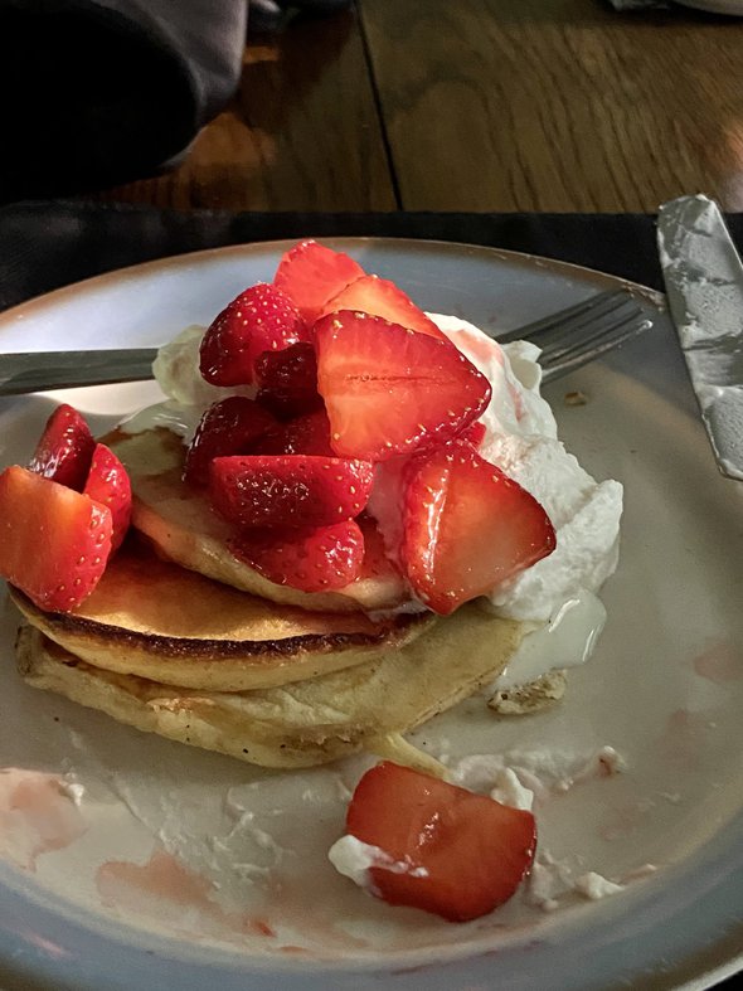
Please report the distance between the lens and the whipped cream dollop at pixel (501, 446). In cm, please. Roughly 33.2 centimetres from the viewpoint.
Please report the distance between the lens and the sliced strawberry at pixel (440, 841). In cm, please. Roughly 28.5 centimetres from the viewpoint.
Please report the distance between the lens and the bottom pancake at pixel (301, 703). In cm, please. Roughly 30.9 centimetres from the viewpoint.
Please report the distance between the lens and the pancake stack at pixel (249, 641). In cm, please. Roughly 30.2 centimetres from the viewpoint.
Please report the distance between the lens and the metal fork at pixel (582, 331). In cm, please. Roughly 38.8 centimetres from the viewpoint.
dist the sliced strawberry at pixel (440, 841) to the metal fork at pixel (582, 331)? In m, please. Around 0.150 metres.
